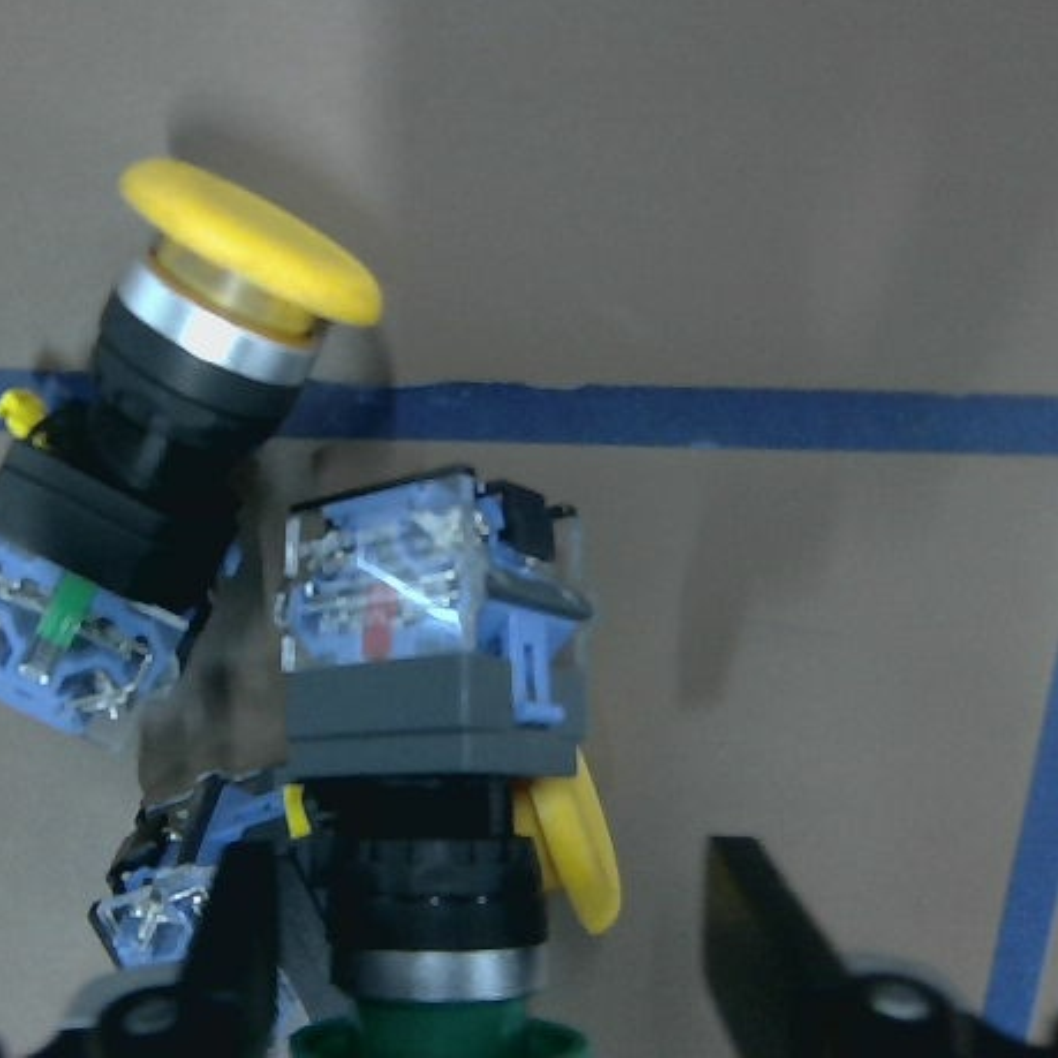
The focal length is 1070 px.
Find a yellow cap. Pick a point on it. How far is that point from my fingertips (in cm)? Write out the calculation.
Where the fingertips would meet: pixel (485, 892), depth ≈ 16.0 cm
Yellow cap: pixel (236, 229), depth ≈ 13.5 cm
Ahead = object depth - fingertip depth = 13.5 - 16.0 = -2.5 cm
Right of the fingertips ≈ -3.3 cm
Down from the fingertips ≈ -9.3 cm
Straight-line distance = sqrt(ahead^2 + right^2 + down^2) = sqrt((-2.5)^2 + (-3.3)^2 + (-9.3)^2) = 10.2 cm
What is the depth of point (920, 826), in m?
0.195
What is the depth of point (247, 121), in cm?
16.3
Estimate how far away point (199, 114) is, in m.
0.163
